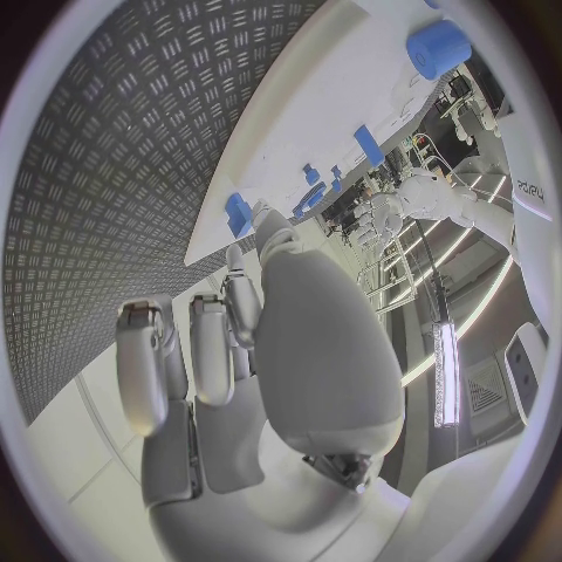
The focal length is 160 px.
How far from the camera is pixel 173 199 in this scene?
87mm

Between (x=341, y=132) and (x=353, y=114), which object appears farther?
(x=341, y=132)

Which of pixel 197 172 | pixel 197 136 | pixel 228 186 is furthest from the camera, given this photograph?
pixel 228 186

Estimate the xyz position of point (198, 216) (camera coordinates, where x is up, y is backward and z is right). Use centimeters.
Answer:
(4.5, -12.2, -6.5)

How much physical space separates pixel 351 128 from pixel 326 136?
37 mm

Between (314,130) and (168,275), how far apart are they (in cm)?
18.9

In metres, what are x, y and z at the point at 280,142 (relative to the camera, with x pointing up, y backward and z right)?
(0.069, -0.084, 0.003)

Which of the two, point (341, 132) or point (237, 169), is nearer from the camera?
point (237, 169)

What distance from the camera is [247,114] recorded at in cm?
6.7

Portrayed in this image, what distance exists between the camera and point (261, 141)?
7.4cm

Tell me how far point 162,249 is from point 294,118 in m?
0.131

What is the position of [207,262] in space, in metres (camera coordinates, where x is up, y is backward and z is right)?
(0.023, -0.233, -0.104)

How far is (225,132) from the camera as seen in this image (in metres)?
0.074

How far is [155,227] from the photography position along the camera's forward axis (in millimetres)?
92

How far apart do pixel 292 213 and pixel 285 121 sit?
0.928ft

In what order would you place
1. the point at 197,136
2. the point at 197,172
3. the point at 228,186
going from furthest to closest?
1. the point at 228,186
2. the point at 197,172
3. the point at 197,136

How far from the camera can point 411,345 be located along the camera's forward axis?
80.33 inches

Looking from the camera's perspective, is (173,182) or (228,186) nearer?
(173,182)

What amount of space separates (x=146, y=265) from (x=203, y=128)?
10.8 centimetres

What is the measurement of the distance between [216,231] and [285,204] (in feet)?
0.438

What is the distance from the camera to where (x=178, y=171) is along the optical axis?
0.073 m

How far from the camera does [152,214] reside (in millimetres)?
82

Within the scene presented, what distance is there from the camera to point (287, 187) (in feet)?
0.621
